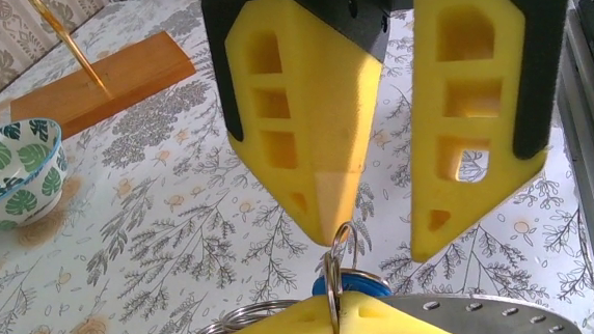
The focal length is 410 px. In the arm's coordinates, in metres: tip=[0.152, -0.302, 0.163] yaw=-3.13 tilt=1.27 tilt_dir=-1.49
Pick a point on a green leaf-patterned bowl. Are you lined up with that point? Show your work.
Green leaf-patterned bowl: at (30, 159)
Where the gripper would land if lowered straight down: (338, 315)
Gap right in the image ≈ -0.330 m
Gap up in the image ≈ 0.246 m
Image right, in the arm's axes = (cos(yaw), sin(yaw)) = (cos(-3.13), sin(-3.13)) = (-1.000, -0.012)
Image up, in the arm's axes = (-sin(yaw), cos(yaw)) = (0.012, -1.000)
Move = gap right × image right + gap up × image up = -0.330 × (-1.000, -0.012) + 0.246 × (0.012, -1.000) = (0.333, -0.242) m
Target = tip + move = (0.152, -0.302) + (0.333, -0.242) = (0.485, -0.544) m
Length of the move = √(0.333² + (-0.242)²) = 0.412 m
Lined up (within 0.02 m)? 0.412 ≥ 0.02, so no
